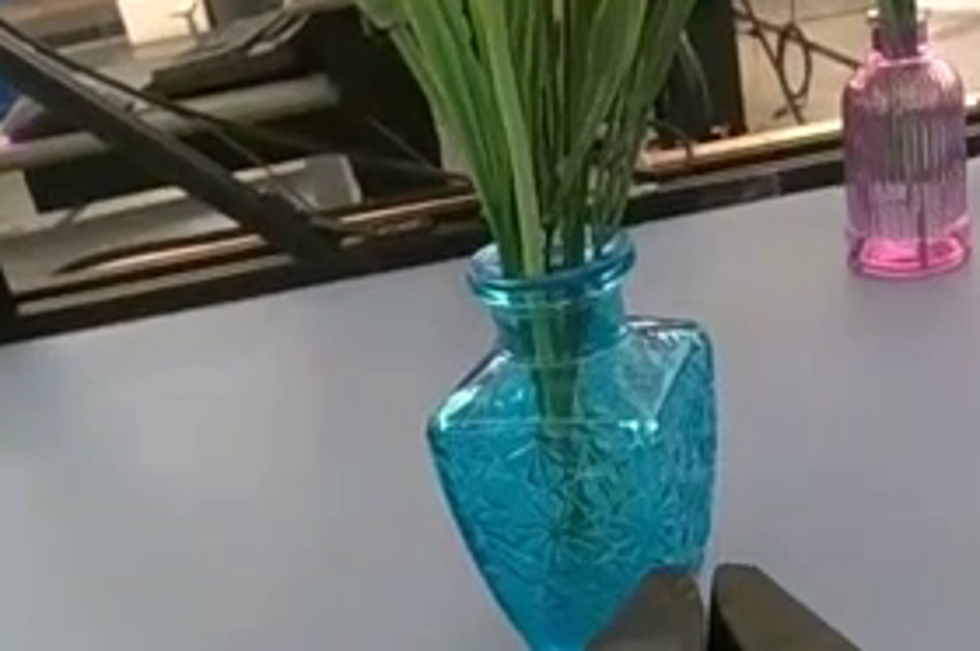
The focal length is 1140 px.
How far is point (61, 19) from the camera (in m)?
2.127
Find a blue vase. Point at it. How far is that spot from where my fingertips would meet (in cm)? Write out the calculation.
Where the fingertips would meet: at (709, 617), depth ≈ 10.9 cm
Blue vase: at (572, 432), depth ≈ 29.5 cm
Forward = object depth - fingertip depth = 29.5 - 10.9 = 18.6 cm
Right of the fingertips ≈ -1.8 cm
Down from the fingertips ≈ -1.6 cm
Distance = sqrt(forward^2 + right^2 + down^2) = sqrt(18.6^2 + (-1.8)^2 + (-1.6)^2) = 18.8 cm
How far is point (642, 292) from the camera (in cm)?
61.7
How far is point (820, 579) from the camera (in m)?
0.369
